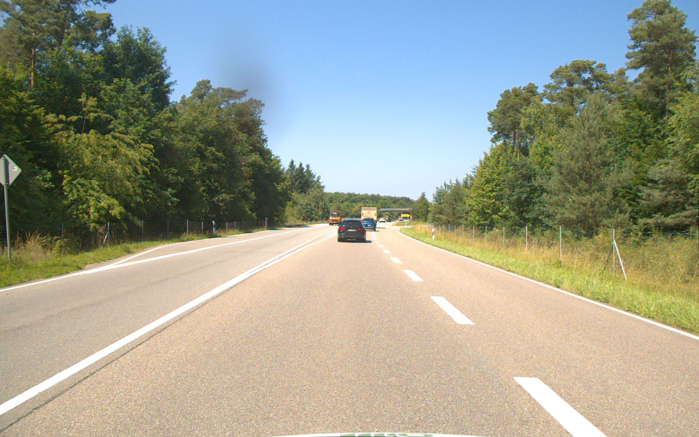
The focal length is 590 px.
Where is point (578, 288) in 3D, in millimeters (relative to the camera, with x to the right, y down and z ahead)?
(5158, 1619, 13588)

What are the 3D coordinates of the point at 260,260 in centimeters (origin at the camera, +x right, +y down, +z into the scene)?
(-323, 148, 1996)

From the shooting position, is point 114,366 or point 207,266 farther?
point 207,266

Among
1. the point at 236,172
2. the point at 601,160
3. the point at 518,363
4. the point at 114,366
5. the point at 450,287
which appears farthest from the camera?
the point at 236,172

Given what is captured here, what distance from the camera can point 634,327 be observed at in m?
8.83

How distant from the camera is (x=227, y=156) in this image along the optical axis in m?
67.0

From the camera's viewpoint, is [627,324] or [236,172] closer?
[627,324]

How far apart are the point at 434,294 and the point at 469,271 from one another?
587 centimetres

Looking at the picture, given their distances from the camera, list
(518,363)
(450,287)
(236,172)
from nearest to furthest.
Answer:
(518,363) < (450,287) < (236,172)

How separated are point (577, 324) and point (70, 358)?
6.93 m

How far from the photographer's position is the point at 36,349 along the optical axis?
655 cm

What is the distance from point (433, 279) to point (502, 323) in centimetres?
627

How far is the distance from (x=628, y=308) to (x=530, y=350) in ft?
16.2

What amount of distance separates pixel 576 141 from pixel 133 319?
31.6 meters

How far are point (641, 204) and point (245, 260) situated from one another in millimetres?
27479

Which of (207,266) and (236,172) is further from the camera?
(236,172)

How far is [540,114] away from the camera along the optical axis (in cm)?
5405

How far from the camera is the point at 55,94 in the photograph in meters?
37.3

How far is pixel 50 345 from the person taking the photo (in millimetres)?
6781

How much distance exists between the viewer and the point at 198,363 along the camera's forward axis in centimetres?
614

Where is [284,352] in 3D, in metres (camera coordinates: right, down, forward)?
(-0.82, 1.51, 6.74)

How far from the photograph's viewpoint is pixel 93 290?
38.0ft

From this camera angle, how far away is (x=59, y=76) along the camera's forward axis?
3486cm
